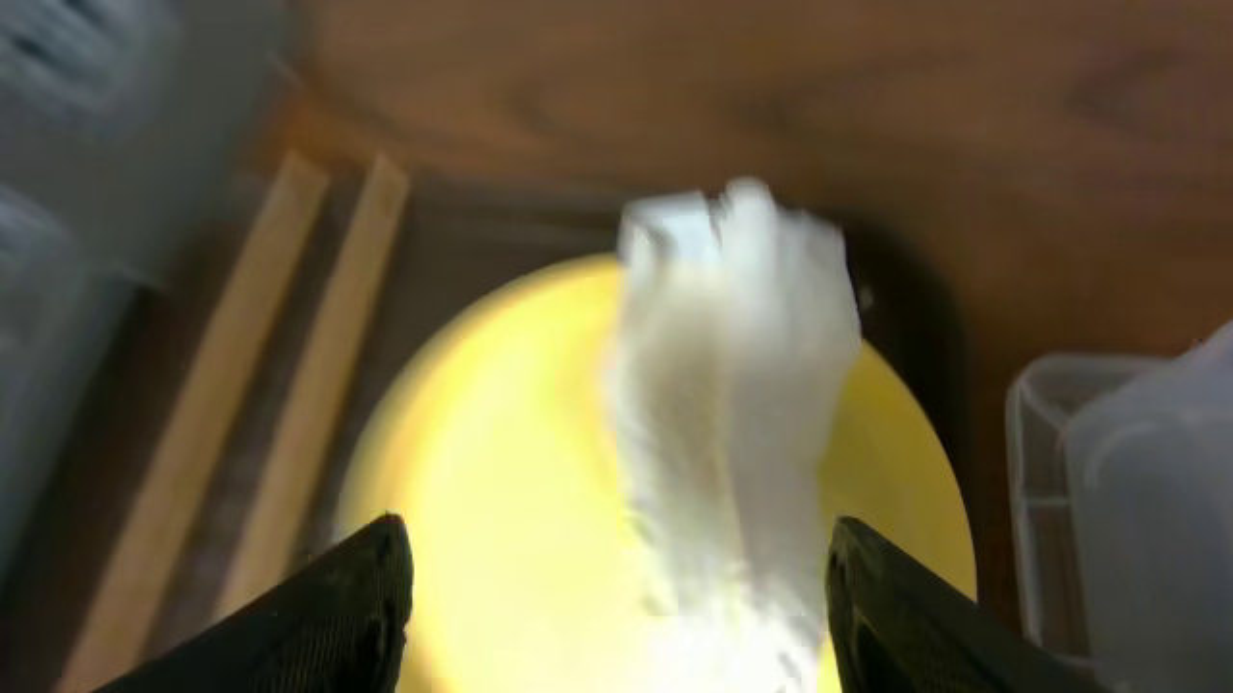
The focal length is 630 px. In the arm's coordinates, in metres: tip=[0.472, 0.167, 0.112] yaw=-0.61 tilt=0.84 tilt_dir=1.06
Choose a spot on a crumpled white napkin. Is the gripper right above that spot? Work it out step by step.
Crumpled white napkin: at (742, 385)
Going straight down, the gripper lands at: (646, 593)
Error right in the image ≈ 0.030 m
Error up in the image ≈ 0.057 m
Image right, in the arm's axes = (cos(yaw), sin(yaw)) = (cos(-0.61), sin(-0.61)) = (0.820, -0.573)
Image up, in the arm's axes = (-sin(yaw), cos(yaw)) = (0.573, 0.820)
Move = error right × image right + error up × image up = 0.030 × (0.820, -0.573) + 0.057 × (0.573, 0.820) = (0.057, 0.030) m
Goal = tip + move = (0.472, 0.167) + (0.057, 0.030) = (0.529, 0.197) m
Distance to move = √(0.057² + 0.030²) = 0.064 m
Lined up (within 0.02 m)? 0.064 ≥ 0.02, so no
